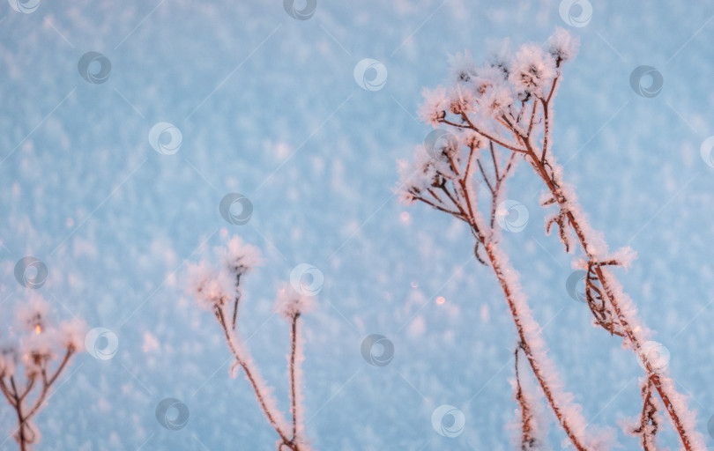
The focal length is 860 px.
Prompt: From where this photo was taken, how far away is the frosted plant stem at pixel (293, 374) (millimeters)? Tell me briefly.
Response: 225 millimetres from the camera.

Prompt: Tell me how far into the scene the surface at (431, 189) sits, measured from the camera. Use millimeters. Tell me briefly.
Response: It's roughly 225 millimetres from the lens.

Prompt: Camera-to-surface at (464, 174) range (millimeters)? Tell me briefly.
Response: It's 231 millimetres away.

